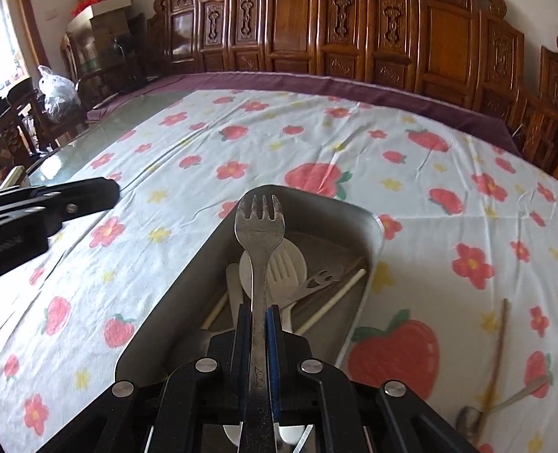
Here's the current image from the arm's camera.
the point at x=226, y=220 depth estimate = 21.4 cm
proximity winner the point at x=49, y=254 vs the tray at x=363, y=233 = the tray at x=363, y=233
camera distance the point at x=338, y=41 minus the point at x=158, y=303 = 79.6 cm
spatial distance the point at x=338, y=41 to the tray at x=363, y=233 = 112.1 cm
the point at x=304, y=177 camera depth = 33.6 cm
